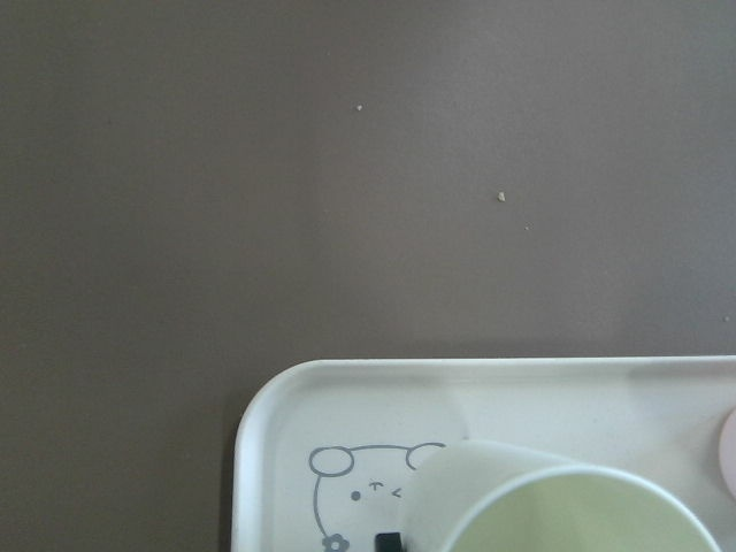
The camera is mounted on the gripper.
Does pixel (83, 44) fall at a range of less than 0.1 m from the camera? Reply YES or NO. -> NO
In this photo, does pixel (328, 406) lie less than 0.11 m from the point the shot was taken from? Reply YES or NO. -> NO
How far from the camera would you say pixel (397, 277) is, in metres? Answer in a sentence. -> From where the picture was taken, pixel (397, 277) is about 0.243 m away.
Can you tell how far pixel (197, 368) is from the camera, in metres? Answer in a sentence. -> The camera's distance to pixel (197, 368) comes out to 0.223 m.
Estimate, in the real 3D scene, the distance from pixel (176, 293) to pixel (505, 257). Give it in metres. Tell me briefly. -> Straight-line distance, pixel (176, 293) to pixel (505, 257): 0.149 m.
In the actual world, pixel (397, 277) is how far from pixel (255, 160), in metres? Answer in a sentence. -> The actual distance between pixel (397, 277) and pixel (255, 160) is close to 0.083 m.
